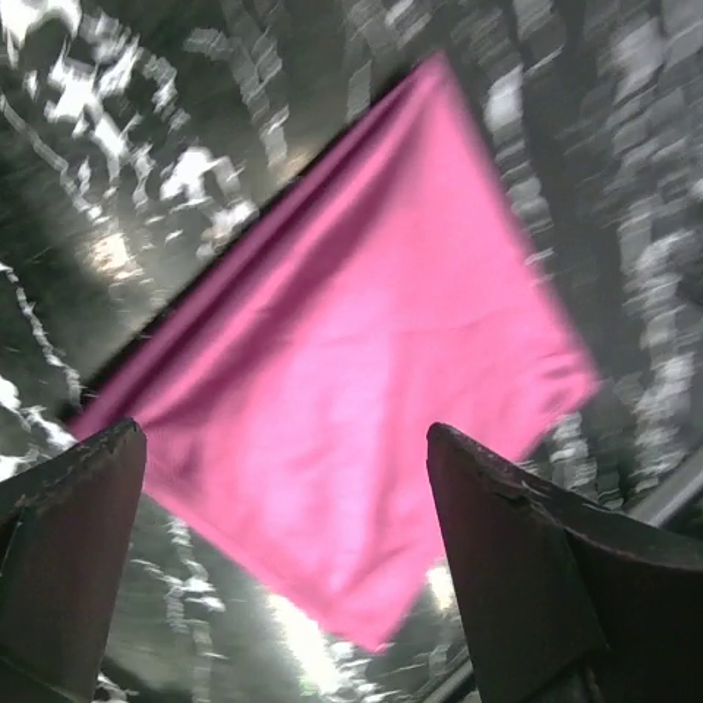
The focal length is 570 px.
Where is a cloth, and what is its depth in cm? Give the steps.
Position in the image: (380, 308)
Edge pixels: (217, 545), (507, 207)
Size in the image = √((507 - 217)² + (545 - 207)²) = 445 px
Real size ≈ 25.7 cm
Distance = focal length × real size / size in the image = 570 × 25.7 / 445 = 32.9 cm
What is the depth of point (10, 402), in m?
0.23
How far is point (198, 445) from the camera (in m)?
0.28
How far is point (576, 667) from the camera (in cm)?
7.2
